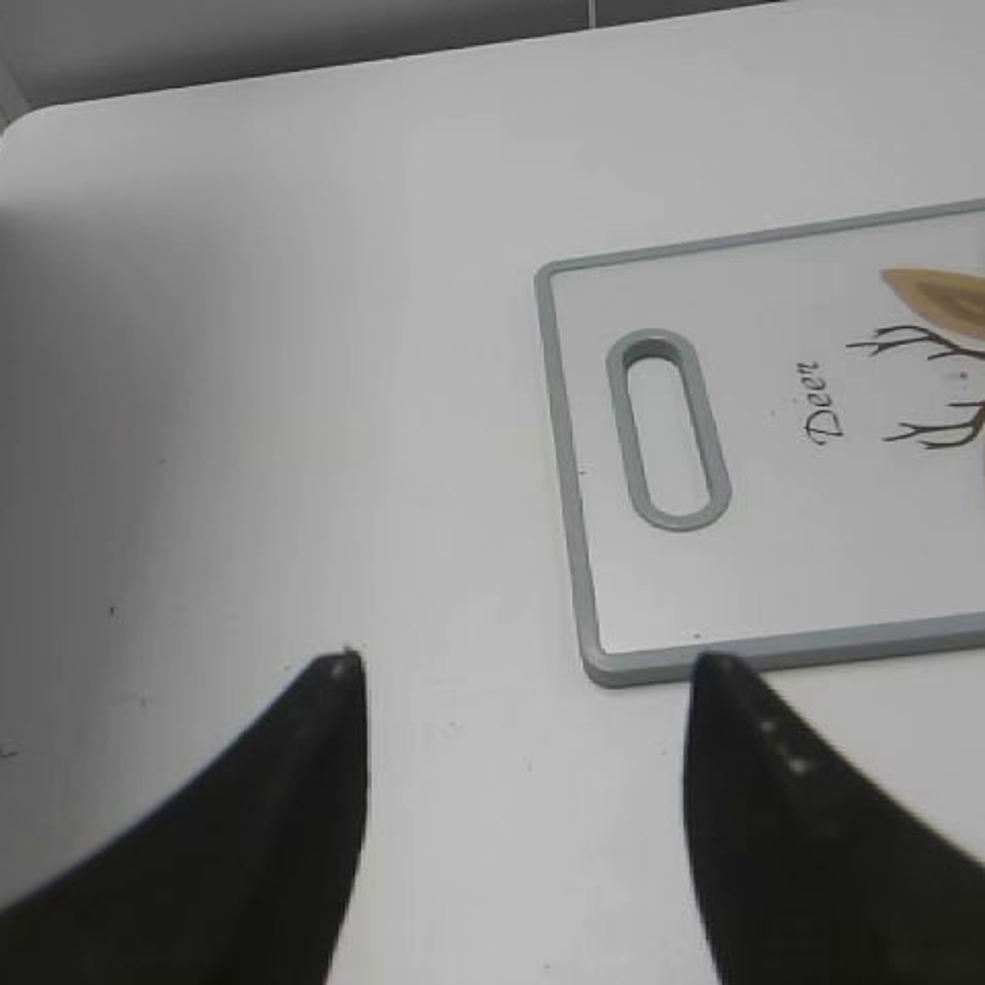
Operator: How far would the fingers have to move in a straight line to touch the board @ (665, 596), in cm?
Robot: 25.8cm
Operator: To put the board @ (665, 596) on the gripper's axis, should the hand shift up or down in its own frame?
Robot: down
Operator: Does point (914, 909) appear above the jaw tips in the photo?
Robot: no
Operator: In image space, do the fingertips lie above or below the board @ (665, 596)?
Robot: below
